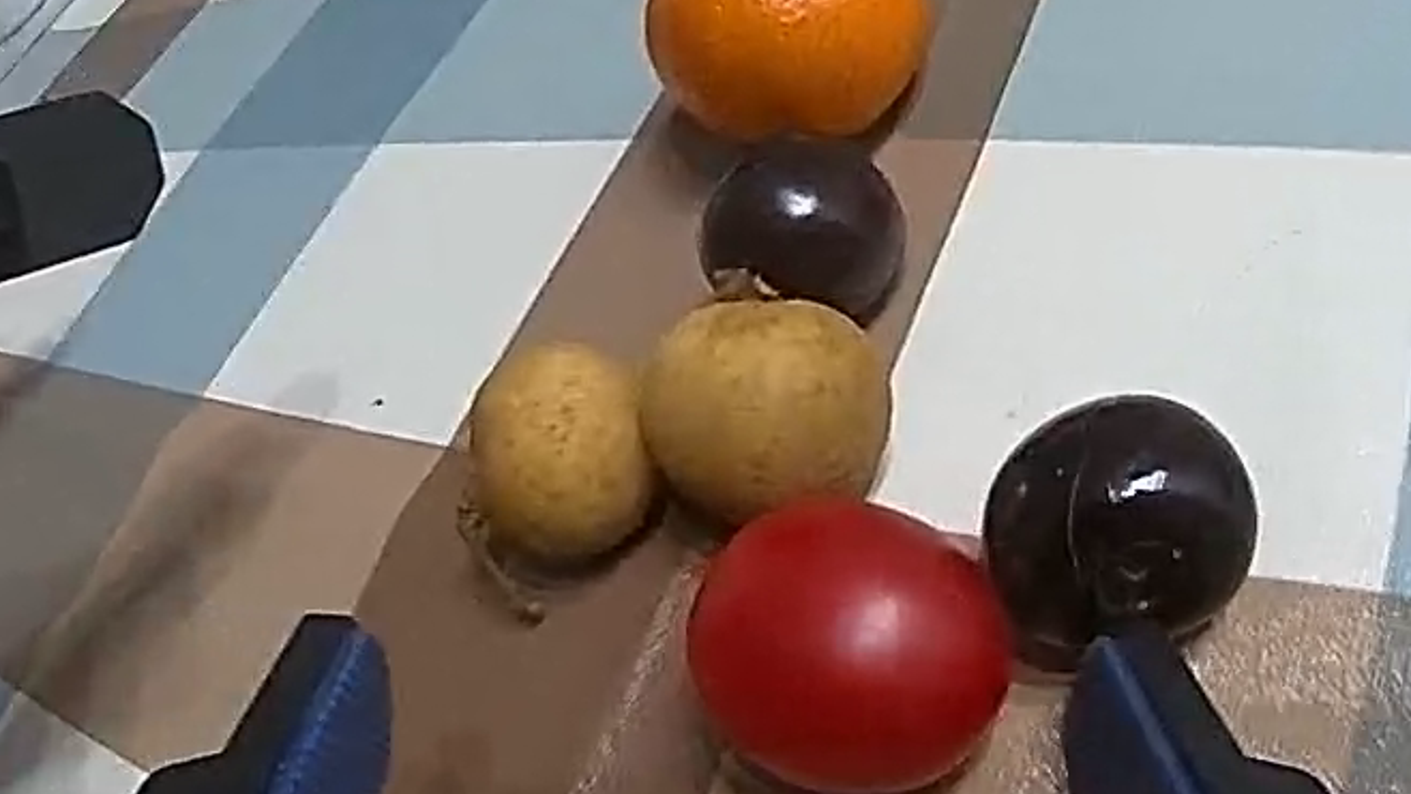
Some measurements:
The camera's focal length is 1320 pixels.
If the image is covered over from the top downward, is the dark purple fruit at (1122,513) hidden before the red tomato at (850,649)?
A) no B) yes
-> B
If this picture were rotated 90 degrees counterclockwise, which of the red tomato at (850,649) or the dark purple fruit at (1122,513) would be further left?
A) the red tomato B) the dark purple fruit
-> B
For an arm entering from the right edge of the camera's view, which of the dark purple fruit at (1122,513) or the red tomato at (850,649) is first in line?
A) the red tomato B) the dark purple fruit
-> B
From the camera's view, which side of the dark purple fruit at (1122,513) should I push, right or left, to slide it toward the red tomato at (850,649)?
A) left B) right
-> B
